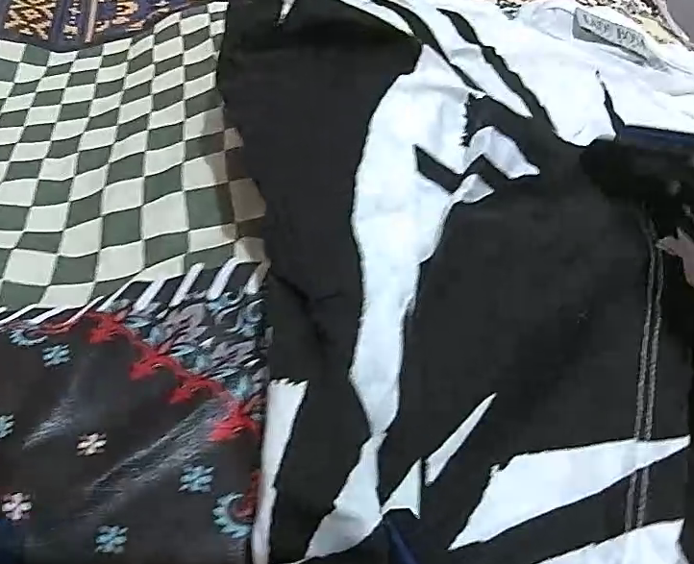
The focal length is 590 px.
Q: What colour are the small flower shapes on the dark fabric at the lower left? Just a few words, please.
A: Light blue and pale pink
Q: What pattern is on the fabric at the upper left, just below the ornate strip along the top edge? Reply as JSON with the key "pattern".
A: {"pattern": "checkered"}
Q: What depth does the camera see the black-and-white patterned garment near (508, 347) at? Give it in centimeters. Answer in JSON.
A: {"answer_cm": 13.1}
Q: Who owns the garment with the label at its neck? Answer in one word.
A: Unknown
